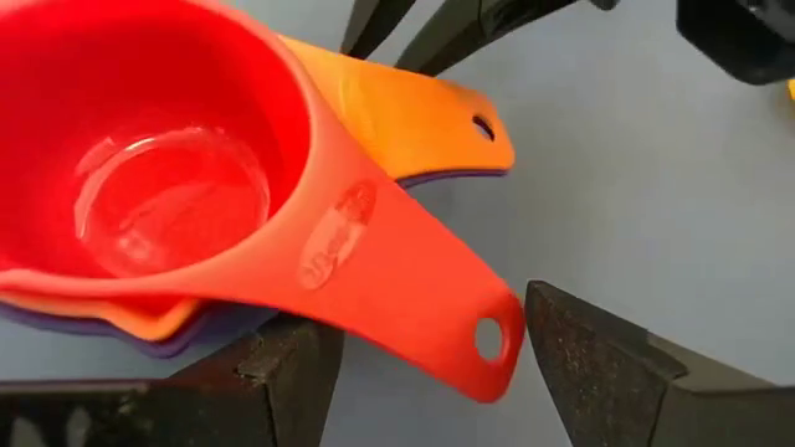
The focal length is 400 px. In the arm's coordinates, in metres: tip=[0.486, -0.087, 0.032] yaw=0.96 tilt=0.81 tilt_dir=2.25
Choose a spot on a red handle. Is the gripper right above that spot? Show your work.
Red handle: pixel (410, 279)
Spot straight below the gripper: (438, 297)
Error right in the picture ≈ -0.016 m
Error up in the picture ≈ -0.004 m
Picture right, in the arm's axes = (cos(yaw), sin(yaw)) = (cos(0.96), sin(0.96)) = (0.574, 0.819)
Picture up, in the arm's axes = (-sin(yaw), cos(yaw)) = (-0.819, 0.574)
Move = error right × picture right + error up × picture up = -0.016 × (0.574, 0.819) + (-0.004) × (-0.819, 0.574) = (-0.006, -0.015) m
New position = tip + move = (0.486, -0.087) + (-0.006, -0.015) = (0.480, -0.102) m
Length of the move = √((-0.006)² + (-0.015)²) = 0.016 m
Lined up (within 0.02 m)? 0.016 < 0.02, so yes
